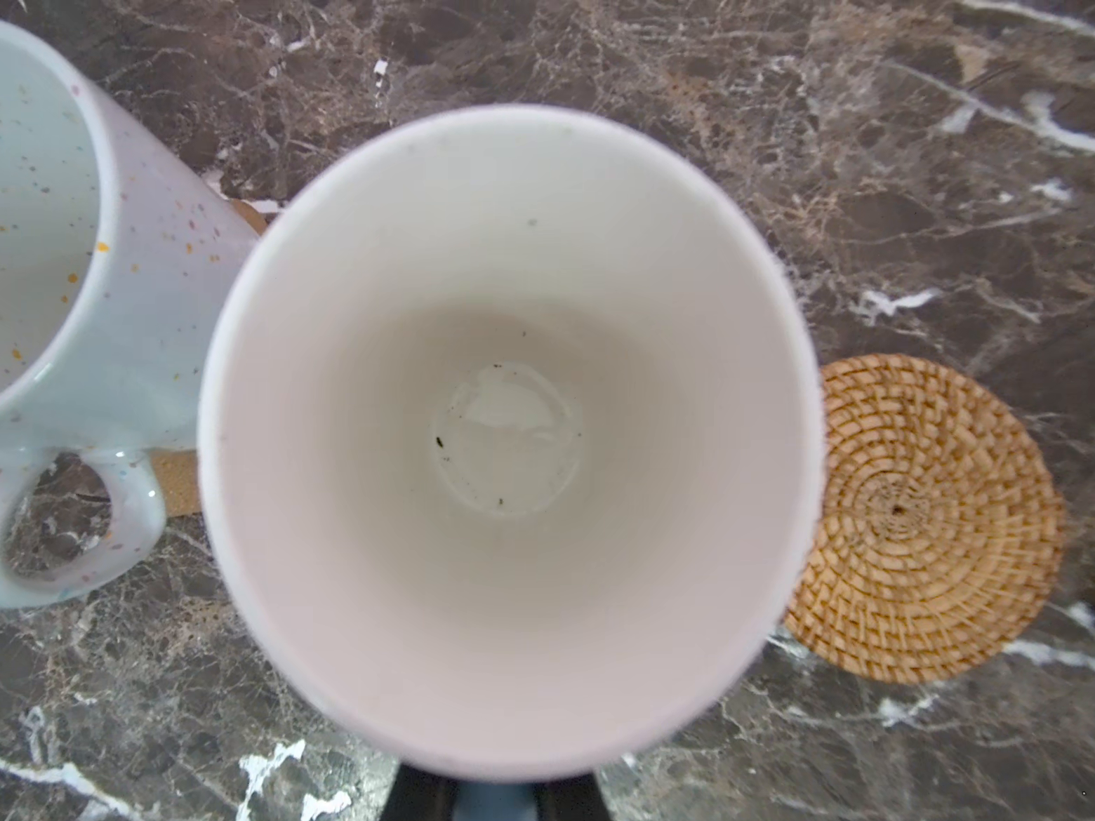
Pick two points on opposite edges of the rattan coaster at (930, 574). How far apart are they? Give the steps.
True size ≈ 10.4 cm
Opposite edges: (908, 682), (955, 371)
Size in pixels = sqrt((955 - 908)^2 + (682 - 371)^2) = 315 px
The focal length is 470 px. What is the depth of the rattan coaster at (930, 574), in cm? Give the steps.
Distance = focal length * true size / size in pixels = 470 * 10.4 / 315 = 15.5 cm
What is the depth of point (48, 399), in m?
0.10
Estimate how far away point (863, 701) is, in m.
0.17
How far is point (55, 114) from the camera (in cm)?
12.4
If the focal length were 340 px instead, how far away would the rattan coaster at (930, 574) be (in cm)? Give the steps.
Distance = focal length * true size / size in pixels = 340 * 10.4 / 315 = 11.2 cm
